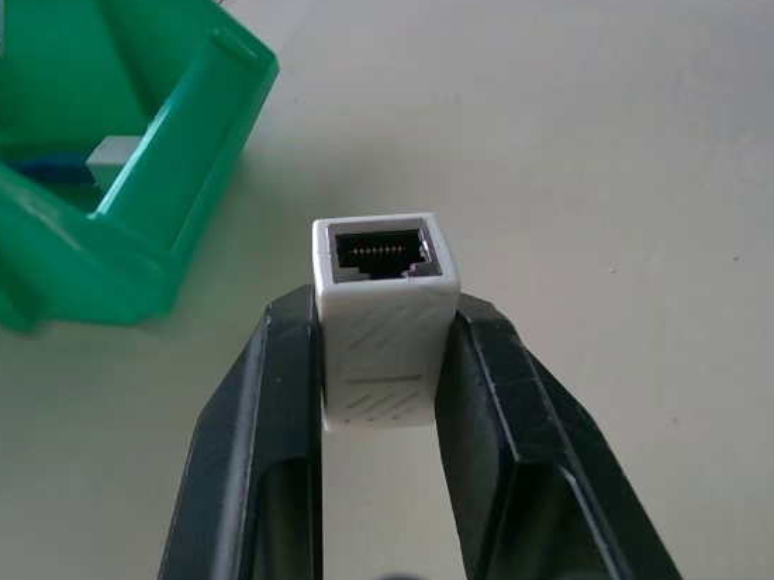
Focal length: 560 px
Is the coupler at [386, 316]'s width bigger than 3 cm?
Options: No | Yes
-> No
How long do you think the coupler at [386, 316] is?
Options: 4 cm | 6 cm
-> 4 cm
